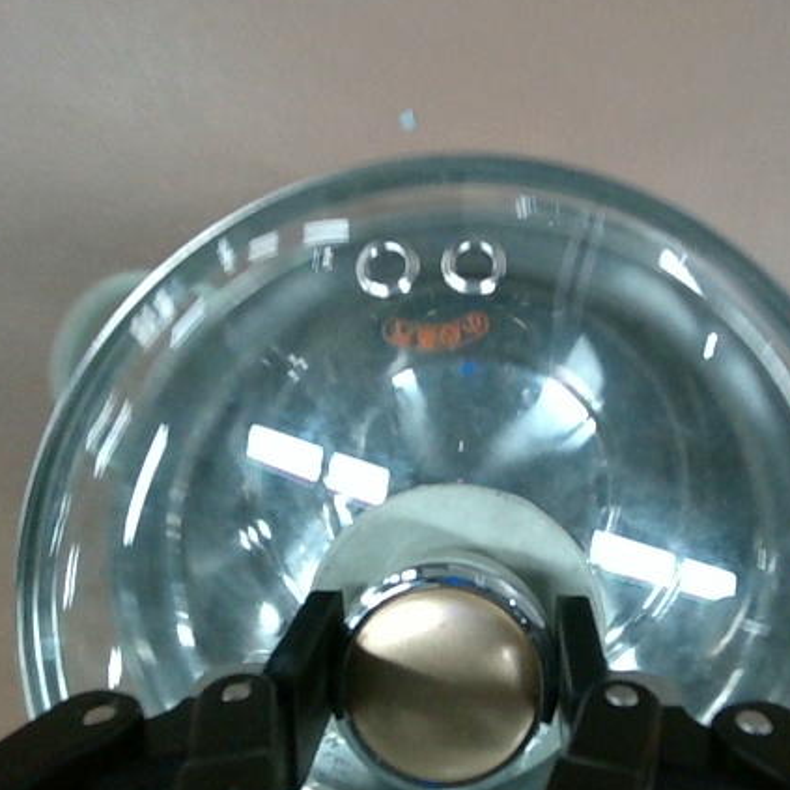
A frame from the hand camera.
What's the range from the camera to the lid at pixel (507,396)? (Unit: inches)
7.3 in
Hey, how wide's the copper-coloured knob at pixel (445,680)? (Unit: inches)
1.4 in
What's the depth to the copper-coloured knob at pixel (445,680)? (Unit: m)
0.134 m
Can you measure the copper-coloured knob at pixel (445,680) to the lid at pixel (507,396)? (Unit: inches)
2.9 in
